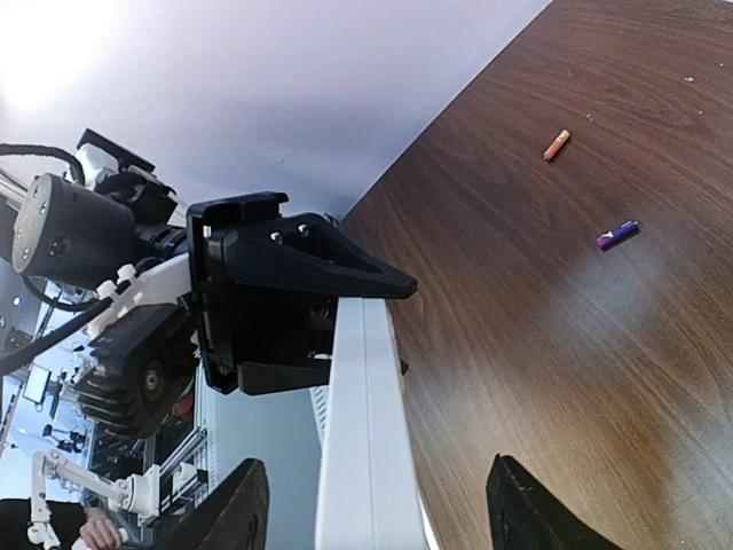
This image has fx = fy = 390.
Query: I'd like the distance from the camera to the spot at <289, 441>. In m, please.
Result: 0.550 metres
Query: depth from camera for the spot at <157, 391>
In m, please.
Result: 0.123 metres
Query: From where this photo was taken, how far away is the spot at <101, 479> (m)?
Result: 0.730 metres
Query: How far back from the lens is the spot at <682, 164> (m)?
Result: 0.289 metres
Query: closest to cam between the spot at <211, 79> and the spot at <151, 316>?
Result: The spot at <151, 316>
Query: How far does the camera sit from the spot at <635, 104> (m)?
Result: 0.353 metres
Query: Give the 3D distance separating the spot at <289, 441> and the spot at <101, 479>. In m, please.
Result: 0.654 metres
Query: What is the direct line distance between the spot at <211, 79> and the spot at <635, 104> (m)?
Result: 0.627 metres
